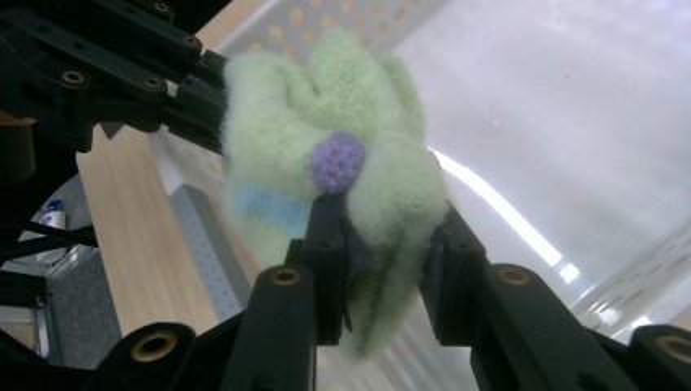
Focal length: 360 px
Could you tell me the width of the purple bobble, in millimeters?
16mm
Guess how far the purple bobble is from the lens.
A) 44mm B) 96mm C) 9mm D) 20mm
B
